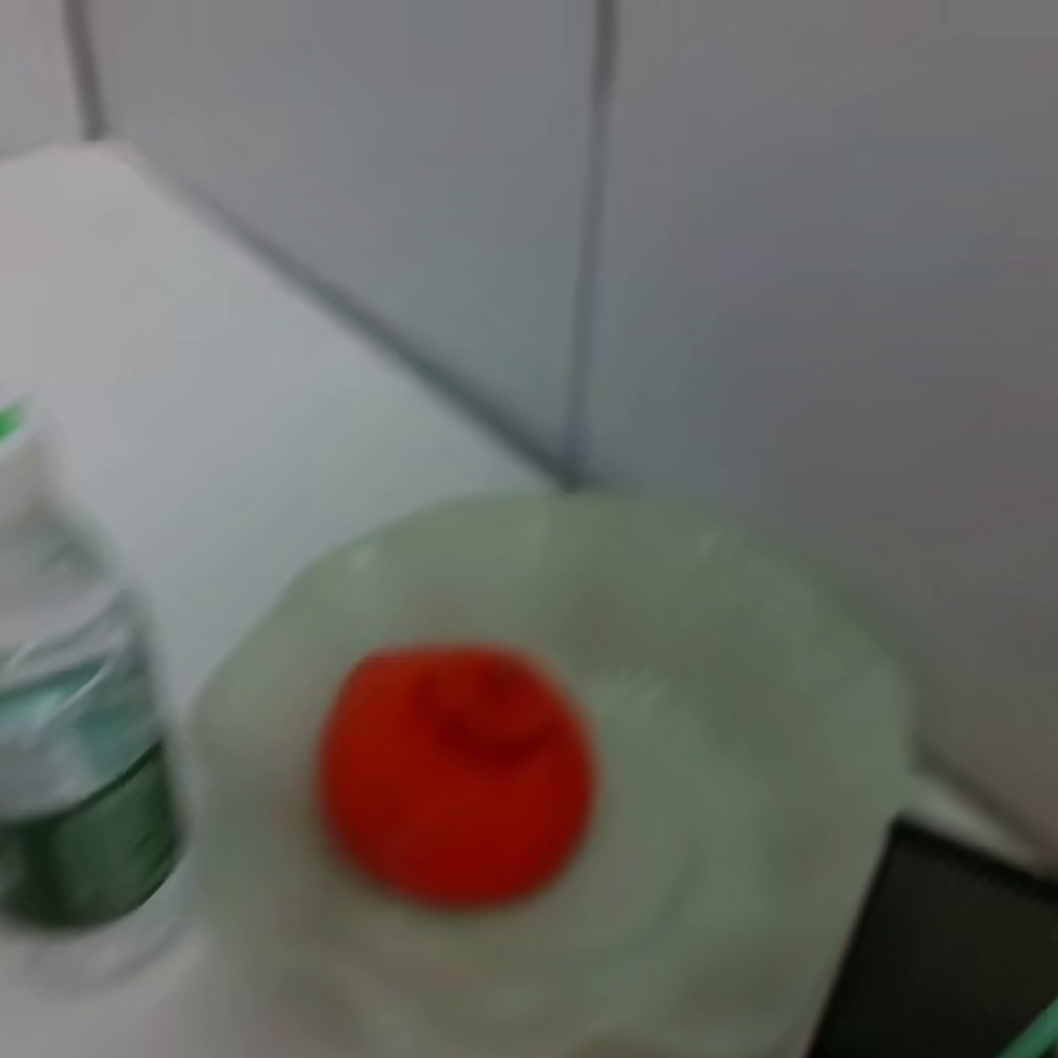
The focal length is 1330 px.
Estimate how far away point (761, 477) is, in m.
0.481
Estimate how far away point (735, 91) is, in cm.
41.4
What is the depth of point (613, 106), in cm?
45.7
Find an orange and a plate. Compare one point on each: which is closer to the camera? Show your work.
Orange: at (459, 770), depth ≈ 38.9 cm
Plate: at (752, 728), depth ≈ 45.3 cm
Comparison: 38.9 < 45.3
Answer: orange
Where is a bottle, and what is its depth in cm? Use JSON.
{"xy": [34, 706], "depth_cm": 31.8}
